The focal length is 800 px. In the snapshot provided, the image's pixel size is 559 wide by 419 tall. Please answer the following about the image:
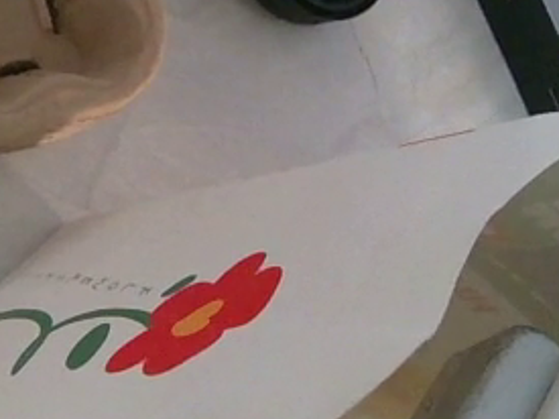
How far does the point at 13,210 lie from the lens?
34.4 cm

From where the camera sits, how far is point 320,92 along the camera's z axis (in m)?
0.449

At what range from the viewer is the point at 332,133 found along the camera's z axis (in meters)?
0.450

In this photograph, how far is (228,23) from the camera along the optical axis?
1.384 feet

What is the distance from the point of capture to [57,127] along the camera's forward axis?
0.280m

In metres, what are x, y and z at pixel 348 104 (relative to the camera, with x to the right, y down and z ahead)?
(0.037, -0.059, 0.459)

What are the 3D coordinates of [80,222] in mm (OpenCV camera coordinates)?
(-86, 6, 339)

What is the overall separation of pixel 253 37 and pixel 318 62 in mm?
42

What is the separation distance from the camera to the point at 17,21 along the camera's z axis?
12.28 inches

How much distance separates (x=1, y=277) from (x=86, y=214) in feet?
0.163

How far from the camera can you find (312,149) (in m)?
0.442

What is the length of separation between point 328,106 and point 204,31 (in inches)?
3.25

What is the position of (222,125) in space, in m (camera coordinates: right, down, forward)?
(-0.029, -0.043, 0.411)

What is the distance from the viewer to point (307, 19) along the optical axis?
0.421m

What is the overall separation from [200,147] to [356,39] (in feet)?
0.412

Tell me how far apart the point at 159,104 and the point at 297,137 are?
0.271 feet

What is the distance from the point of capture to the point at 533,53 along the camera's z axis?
20.25 inches

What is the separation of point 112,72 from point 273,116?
141 millimetres
